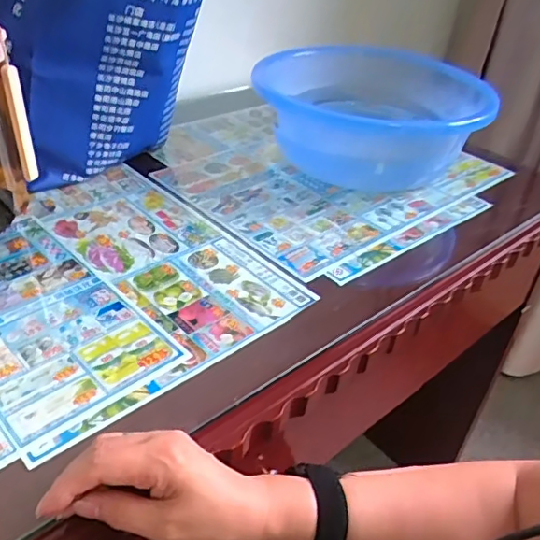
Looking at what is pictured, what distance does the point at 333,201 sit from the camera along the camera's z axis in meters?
0.70

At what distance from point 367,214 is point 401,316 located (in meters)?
0.18

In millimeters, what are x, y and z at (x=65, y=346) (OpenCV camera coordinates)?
(-174, 65, 466)

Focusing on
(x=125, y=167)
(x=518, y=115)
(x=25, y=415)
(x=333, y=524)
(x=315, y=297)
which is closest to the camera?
(x=333, y=524)

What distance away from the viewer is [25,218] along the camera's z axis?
0.62 meters

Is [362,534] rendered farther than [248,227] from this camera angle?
No

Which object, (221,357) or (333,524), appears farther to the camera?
(221,357)

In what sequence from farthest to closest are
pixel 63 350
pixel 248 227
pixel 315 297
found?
pixel 248 227 → pixel 315 297 → pixel 63 350

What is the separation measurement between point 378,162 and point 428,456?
67.3cm

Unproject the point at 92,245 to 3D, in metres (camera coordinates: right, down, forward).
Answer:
(-0.191, -0.027, 0.587)

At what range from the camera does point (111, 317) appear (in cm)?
49.8

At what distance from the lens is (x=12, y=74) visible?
1.768 ft

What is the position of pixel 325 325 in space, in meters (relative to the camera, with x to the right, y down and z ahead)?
(0.052, 0.052, 0.510)

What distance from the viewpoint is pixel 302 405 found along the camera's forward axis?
0.45 meters

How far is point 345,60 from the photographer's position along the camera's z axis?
827 millimetres

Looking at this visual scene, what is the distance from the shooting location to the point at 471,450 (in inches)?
55.15

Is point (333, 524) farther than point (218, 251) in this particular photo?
No

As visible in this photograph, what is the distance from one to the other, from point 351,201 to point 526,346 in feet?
3.23

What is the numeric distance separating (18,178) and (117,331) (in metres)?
0.25

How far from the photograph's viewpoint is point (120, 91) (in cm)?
63.2

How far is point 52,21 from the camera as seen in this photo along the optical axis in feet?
1.85

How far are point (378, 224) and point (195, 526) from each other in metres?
0.44

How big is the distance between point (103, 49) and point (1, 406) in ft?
1.27
